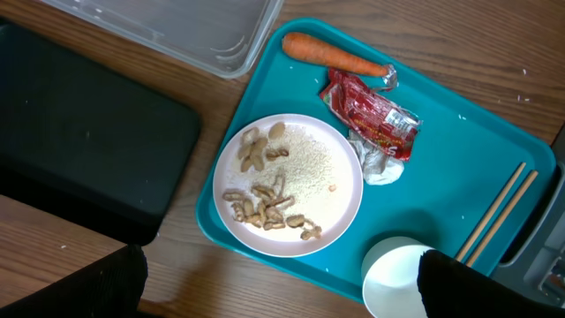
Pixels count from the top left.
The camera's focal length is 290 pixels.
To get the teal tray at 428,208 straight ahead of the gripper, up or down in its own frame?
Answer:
down
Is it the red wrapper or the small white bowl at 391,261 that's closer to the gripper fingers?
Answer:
the red wrapper
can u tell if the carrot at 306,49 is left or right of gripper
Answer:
right
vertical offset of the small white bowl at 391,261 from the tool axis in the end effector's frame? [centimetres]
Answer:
down: 23.1 cm
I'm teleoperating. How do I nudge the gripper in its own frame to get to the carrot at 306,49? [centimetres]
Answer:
right: 2.6 cm, then up: 4.3 cm, then forward: 26.9 cm
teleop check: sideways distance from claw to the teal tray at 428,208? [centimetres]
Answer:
right: 20.0 cm
